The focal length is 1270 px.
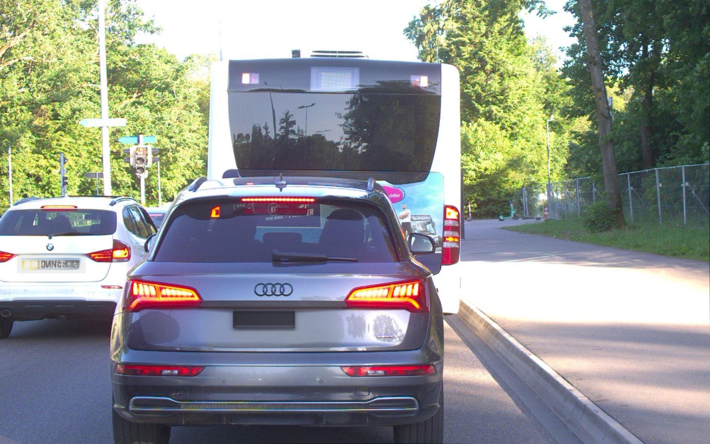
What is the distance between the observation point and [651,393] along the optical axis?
28.7ft

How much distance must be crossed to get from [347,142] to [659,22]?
35.4 metres

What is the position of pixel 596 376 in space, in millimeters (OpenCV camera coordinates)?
(1860, 1199, 9654)

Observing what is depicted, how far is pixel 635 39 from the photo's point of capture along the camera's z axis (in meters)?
47.8

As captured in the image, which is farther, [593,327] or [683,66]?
[683,66]

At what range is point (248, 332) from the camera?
6600mm

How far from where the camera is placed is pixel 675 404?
829cm

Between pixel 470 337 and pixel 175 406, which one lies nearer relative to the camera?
pixel 175 406

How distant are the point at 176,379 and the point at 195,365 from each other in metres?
0.12

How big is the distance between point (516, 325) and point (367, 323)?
705 centimetres

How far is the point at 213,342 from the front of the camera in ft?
21.6

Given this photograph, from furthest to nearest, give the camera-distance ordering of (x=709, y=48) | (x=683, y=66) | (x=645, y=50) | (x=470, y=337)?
(x=645, y=50), (x=683, y=66), (x=709, y=48), (x=470, y=337)

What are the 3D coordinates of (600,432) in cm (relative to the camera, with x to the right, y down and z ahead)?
(153, 132, 785)

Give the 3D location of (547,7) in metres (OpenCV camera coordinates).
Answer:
(6.79, -7.25, 44.13)

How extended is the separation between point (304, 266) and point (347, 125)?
5.83 meters

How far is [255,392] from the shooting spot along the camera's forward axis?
6.46m

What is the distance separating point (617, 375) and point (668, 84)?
45001mm

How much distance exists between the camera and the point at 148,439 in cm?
705

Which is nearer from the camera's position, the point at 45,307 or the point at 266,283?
the point at 266,283

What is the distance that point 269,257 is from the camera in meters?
6.64

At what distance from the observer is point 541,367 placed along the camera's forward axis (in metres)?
10.4

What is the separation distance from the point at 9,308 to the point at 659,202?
40003mm

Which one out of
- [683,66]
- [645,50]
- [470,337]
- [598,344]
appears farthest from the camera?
[645,50]
